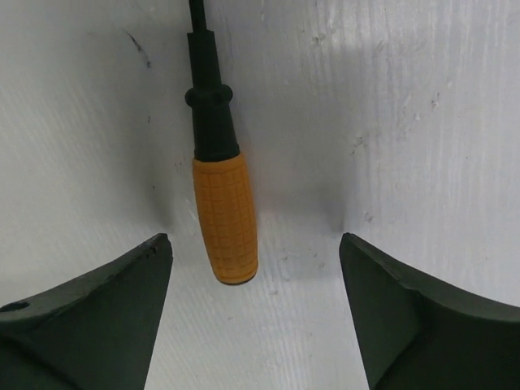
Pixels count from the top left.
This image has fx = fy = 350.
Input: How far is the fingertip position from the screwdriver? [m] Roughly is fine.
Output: About 0.04 m
